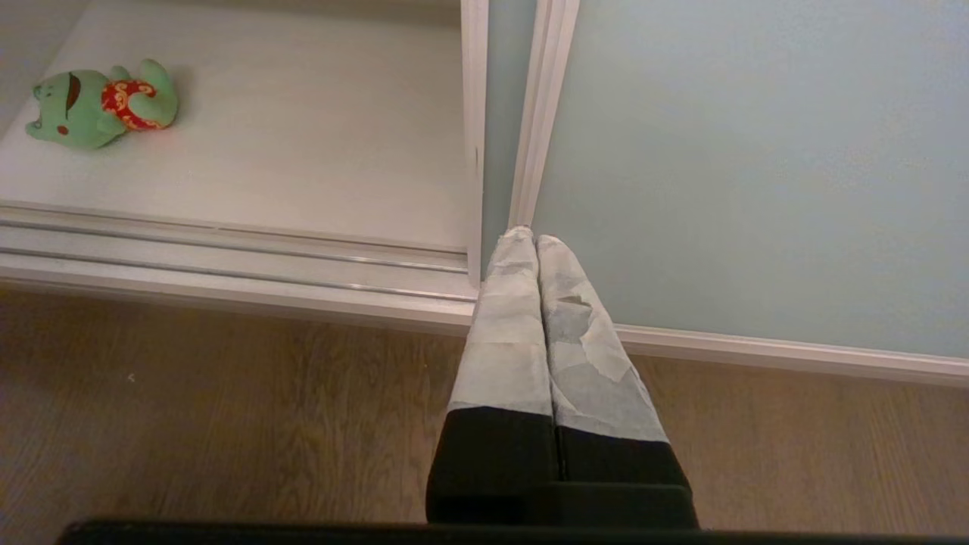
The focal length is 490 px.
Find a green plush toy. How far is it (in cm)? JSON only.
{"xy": [95, 107], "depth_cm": 68.9}
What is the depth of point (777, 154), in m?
0.32
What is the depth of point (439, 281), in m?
0.69
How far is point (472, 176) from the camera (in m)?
0.42
